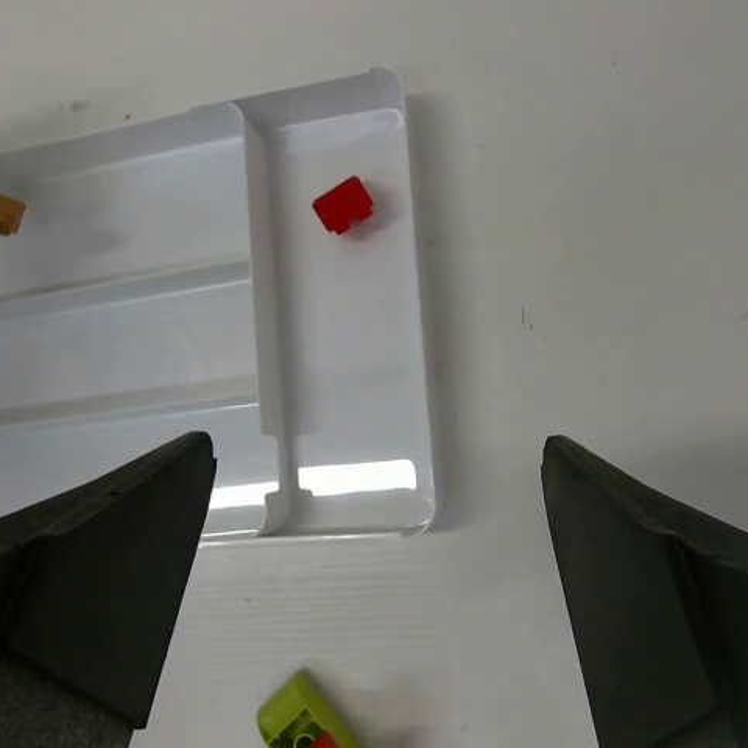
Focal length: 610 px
The sideways direction that takes the gripper away from the red lego at (x=348, y=203) is right.
Increasing the gripper's distance from the yellow-green lego at (x=296, y=716) requires a lateral move to the right.
Vertical direction of the yellow-green lego at (x=296, y=716) from the red lego at (x=348, y=203) in the frame: down
